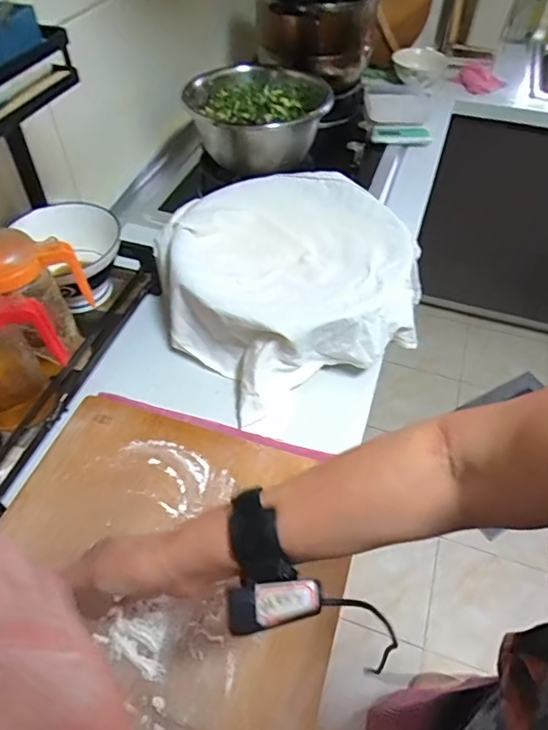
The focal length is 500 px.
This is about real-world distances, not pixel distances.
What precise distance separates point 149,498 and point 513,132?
4.978 ft

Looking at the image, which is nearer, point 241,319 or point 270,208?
point 241,319

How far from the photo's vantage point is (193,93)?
0.899 m

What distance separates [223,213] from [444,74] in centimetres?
109.6

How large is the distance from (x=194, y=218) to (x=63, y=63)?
267 mm

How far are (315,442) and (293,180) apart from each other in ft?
1.478

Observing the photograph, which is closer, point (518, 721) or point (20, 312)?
point (518, 721)

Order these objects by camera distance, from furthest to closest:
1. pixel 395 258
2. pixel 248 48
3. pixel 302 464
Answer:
pixel 248 48
pixel 395 258
pixel 302 464

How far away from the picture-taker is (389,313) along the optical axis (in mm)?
689

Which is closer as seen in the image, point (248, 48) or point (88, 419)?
point (88, 419)

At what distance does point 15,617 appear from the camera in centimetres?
28.5

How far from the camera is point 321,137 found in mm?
1113

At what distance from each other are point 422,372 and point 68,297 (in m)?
1.429

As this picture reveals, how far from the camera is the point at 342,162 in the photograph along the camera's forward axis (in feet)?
3.667

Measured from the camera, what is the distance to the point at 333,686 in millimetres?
1204

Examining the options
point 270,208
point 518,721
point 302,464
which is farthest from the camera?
point 270,208

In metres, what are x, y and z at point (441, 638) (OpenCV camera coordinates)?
(0.432, 0.707, 1.286)

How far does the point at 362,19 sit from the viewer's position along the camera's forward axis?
3.491ft

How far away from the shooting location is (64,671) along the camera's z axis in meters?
0.270

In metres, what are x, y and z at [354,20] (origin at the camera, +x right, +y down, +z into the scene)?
(0.168, -0.723, 1.044)

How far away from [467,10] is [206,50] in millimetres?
809

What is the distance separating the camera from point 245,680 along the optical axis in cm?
47.9

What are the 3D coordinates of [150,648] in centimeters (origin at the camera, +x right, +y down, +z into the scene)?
(-12.2, 28.1, 49.4)
